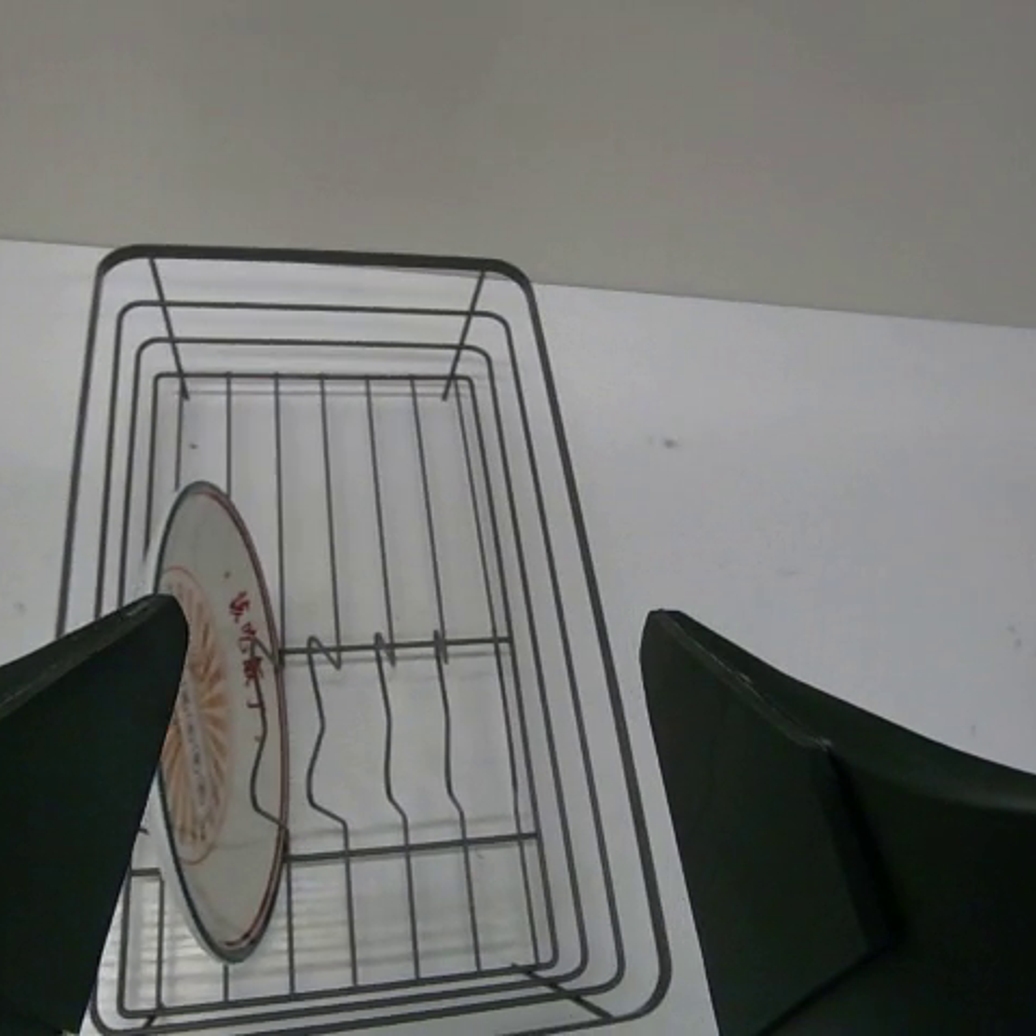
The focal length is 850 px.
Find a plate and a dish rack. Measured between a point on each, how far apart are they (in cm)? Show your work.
Plate: at (219, 799), depth: about 35.9 cm
Dish rack: at (367, 398), depth: about 58.4 cm
Gap in the image plane: about 20.8 cm
Depth gap = 58.4 - 35.9 = 22.5 cm
Distance = sqrt(gap in the image plane^2 + depth gap^2) = sqrt(20.8^2 + 22.5^2) = 30.6 cm
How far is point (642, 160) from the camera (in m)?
0.561
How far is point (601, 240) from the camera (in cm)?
62.5
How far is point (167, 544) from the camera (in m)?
0.331
